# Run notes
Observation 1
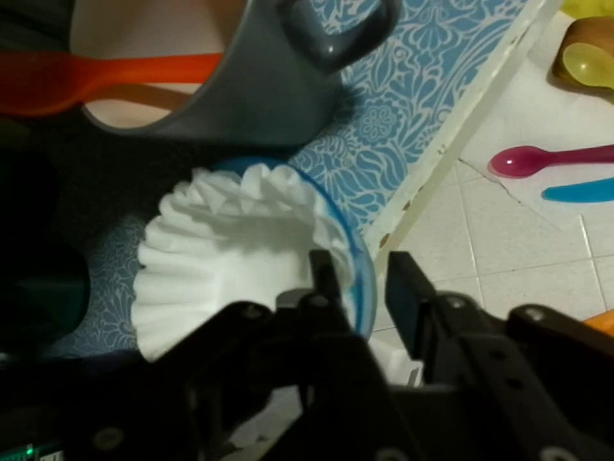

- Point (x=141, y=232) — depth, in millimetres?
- 297 mm
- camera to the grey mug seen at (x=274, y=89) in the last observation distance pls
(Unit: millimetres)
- 183 mm
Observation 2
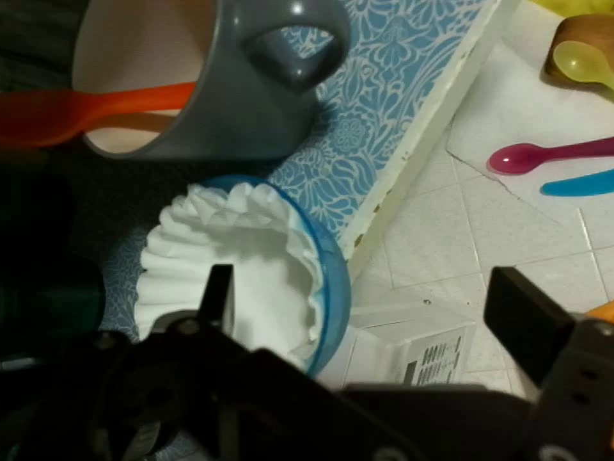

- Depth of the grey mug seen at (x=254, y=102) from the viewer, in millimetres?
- 205 mm
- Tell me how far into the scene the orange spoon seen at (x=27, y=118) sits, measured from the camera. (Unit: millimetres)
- 201 mm
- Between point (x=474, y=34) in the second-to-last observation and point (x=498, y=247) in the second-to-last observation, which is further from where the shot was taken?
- point (x=498, y=247) in the second-to-last observation
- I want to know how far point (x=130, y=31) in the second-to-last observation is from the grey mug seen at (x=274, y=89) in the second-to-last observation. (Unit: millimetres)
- 77 mm
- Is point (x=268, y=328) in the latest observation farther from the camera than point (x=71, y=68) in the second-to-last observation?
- yes
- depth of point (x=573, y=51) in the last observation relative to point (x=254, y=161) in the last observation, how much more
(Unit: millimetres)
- 218 mm
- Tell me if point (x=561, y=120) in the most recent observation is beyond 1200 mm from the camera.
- no
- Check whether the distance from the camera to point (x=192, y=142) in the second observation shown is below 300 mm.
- yes
